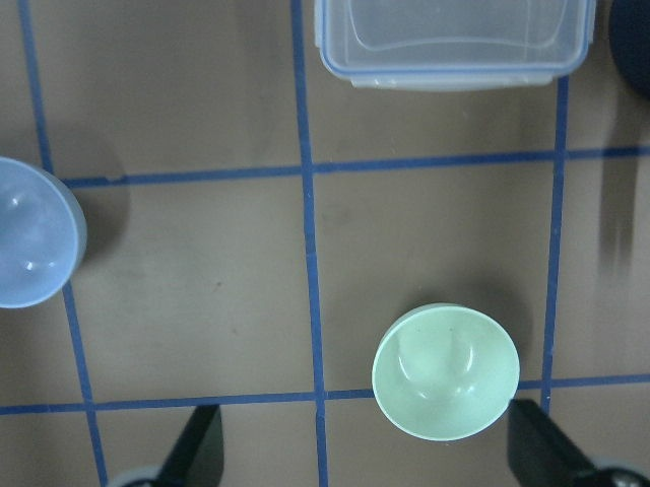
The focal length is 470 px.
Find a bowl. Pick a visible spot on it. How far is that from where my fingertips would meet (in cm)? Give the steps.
Where the fingertips would meet: at (361, 413), depth ≈ 16.0 cm
Bowl: at (445, 367), depth ≈ 47.8 cm
Ahead = object depth - fingertip depth = 47.8 - 16.0 = 31.8 cm
Right of the fingertips ≈ 10.8 cm
Down from the fingertips ≈ 6.8 cm
Straight-line distance = sqrt(ahead^2 + right^2 + down^2) = sqrt(31.8^2 + 10.8^2 + 6.8^2) = 34.3 cm
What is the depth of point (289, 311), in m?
0.476
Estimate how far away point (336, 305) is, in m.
0.474
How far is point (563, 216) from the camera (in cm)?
45.2
